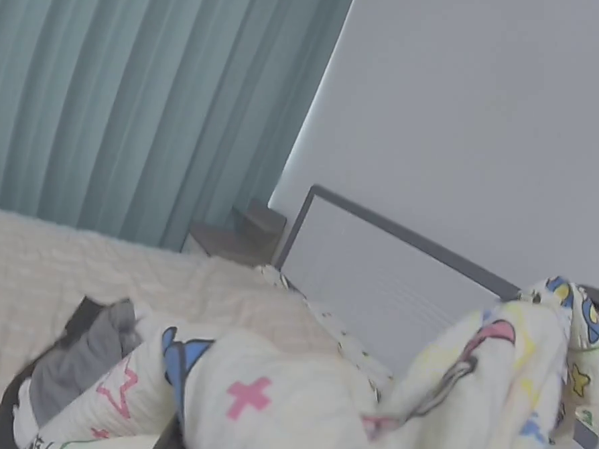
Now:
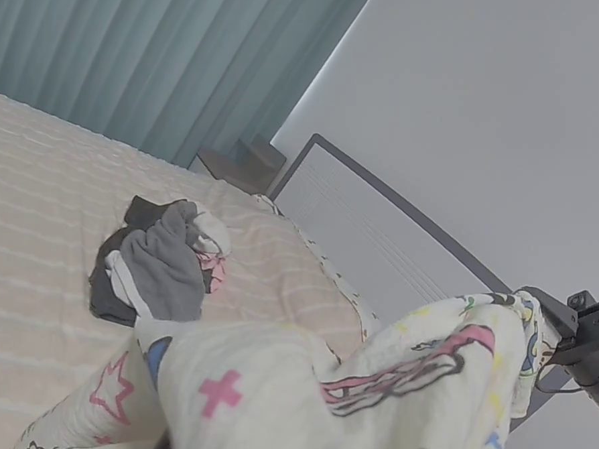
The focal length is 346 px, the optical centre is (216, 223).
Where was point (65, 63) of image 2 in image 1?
[25, 153]
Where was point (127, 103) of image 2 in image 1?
[98, 186]
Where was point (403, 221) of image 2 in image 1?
[434, 270]
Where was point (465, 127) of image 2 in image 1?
[484, 136]
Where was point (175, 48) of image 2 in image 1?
[139, 119]
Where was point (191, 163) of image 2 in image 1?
[184, 242]
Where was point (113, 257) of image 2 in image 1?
[24, 387]
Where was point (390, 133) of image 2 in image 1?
[397, 165]
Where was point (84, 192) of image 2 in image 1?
[18, 300]
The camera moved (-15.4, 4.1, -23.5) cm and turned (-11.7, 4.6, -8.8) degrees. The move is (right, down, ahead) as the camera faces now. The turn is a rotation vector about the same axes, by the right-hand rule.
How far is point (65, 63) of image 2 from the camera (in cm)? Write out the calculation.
In image 1: (25, 153)
Lens distortion: too large to triangulate
Depth ≈ 139.7 cm
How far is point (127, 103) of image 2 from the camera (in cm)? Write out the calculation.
In image 1: (98, 186)
Lens distortion: small
Without the rotation = (98, 186) rotated by (11.7, -4.6, 8.8) degrees = (73, 88)
Disparity in x = 73 - 127 = -54 px
Pixels from centre = 73 - 216 = -143 px
Depth = (focal length * move right - pixels from centre * move ahead) / disparity = (346 * (-15.4) - (-143) * (-23.5)) / (-54) = (-5328.4 - 3360.5) / (-54) = -8688.9 / (-54) = 160.9 cm
